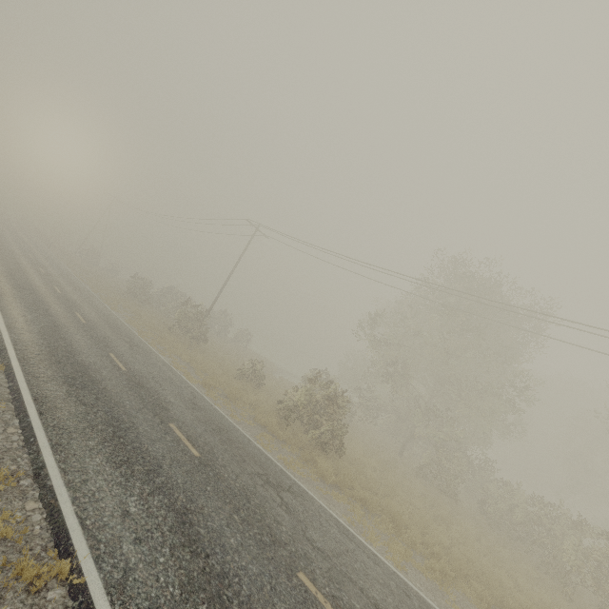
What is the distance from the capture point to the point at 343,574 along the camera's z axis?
23.3 ft

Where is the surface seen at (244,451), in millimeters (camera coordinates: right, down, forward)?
(-2153, 5239, 10852)

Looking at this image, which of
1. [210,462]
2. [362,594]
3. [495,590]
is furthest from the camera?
[495,590]

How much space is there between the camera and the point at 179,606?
15.3 ft

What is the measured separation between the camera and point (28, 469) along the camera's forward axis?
19.4ft

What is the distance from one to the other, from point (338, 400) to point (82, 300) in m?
18.6

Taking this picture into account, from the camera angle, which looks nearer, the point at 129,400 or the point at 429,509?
the point at 129,400

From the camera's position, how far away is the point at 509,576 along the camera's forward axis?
1216 cm

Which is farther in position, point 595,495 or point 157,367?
point 595,495

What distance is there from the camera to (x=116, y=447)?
754cm

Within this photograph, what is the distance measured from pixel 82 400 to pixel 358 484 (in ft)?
37.7

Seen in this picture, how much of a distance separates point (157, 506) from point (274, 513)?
124 inches

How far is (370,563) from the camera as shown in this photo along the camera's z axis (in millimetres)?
8148

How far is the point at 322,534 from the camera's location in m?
8.29

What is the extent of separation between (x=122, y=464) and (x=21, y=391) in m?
3.64

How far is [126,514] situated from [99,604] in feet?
5.54

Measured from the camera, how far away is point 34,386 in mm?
8445

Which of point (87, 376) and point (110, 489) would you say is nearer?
point (110, 489)

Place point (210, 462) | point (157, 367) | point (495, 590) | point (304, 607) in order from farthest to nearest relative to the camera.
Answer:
point (157, 367) > point (495, 590) > point (210, 462) > point (304, 607)

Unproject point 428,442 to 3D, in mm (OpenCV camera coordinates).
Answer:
(9552, 10650, 23422)
